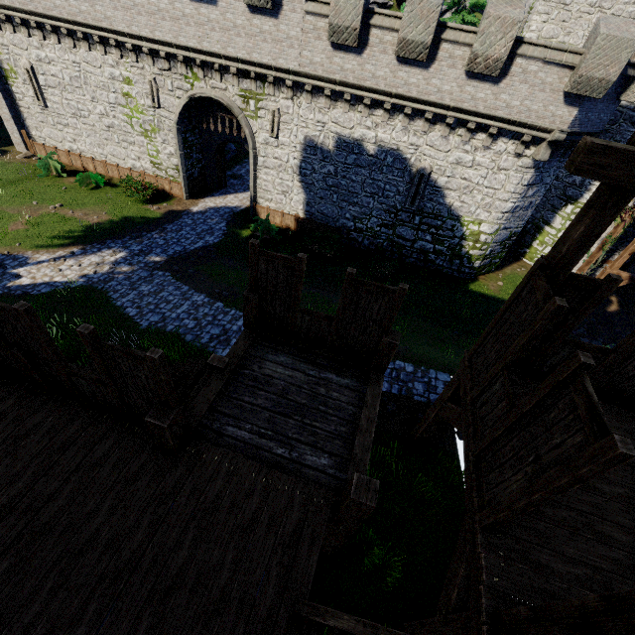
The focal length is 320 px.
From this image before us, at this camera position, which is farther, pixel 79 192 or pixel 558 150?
pixel 79 192

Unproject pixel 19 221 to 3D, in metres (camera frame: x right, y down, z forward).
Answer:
(-16.35, -5.25, 17.41)

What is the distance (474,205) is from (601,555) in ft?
54.7

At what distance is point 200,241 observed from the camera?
18.6 metres

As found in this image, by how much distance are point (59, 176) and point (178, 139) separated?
9532mm

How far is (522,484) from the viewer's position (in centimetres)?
346

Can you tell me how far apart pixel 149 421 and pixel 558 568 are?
5.44m

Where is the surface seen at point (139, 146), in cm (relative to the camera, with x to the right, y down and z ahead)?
(-1159, -1114, 2066)

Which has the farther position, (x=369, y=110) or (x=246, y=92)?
(x=246, y=92)

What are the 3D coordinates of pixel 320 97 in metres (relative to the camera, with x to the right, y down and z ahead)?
(0.17, -11.07, 16.00)

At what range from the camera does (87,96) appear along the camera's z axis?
19531 mm

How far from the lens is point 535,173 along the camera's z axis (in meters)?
15.7

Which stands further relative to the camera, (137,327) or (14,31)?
(14,31)

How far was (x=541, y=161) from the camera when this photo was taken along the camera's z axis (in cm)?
1472

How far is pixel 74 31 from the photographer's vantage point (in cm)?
1738

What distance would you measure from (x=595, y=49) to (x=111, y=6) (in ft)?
70.4

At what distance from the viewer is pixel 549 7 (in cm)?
1683

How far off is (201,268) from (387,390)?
11516 mm

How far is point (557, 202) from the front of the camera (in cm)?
2020

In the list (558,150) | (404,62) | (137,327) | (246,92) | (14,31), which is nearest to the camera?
(137,327)

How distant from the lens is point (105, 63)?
59.1 ft

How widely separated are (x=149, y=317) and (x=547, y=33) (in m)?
25.3

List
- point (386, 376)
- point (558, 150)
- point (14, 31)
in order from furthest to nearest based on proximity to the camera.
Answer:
point (14, 31) > point (558, 150) > point (386, 376)
